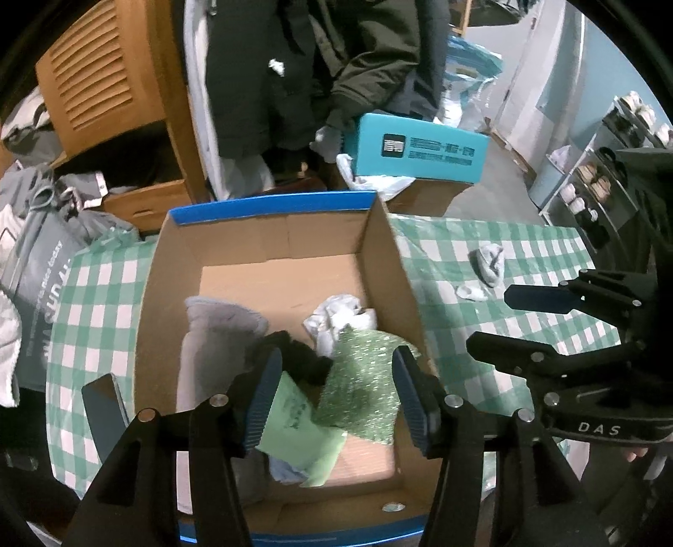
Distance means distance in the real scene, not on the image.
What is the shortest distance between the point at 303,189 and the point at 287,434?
659 millimetres

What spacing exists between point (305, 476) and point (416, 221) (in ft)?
1.149

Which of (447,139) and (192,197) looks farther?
(192,197)

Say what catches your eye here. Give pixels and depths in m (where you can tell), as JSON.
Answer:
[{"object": "sparkly green cloth", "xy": [361, 391], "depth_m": 0.207}, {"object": "cardboard box", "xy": [269, 248], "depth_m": 0.306}, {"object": "white rag", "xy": [340, 319], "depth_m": 0.249}, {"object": "wooden cupboard", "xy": [109, 97]}, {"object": "pale green packet", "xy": [301, 438], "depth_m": 0.190}, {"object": "teal carton", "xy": [416, 152], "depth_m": 0.477}]

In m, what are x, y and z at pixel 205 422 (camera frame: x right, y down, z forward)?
(-0.039, 0.042, 0.063)

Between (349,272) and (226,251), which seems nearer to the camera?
(226,251)

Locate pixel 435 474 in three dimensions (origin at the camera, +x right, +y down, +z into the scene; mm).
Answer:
(78, 148, 148)

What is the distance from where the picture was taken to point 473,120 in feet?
1.577

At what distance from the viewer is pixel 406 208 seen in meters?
0.636

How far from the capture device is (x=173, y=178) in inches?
26.30

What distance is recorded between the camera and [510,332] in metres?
0.319

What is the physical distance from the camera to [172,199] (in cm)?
63.3

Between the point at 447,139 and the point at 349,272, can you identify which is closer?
the point at 349,272

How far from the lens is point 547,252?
0.401 m

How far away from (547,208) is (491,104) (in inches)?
34.67

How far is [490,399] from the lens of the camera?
26.3 cm

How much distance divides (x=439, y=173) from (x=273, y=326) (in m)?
0.494

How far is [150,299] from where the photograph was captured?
186mm
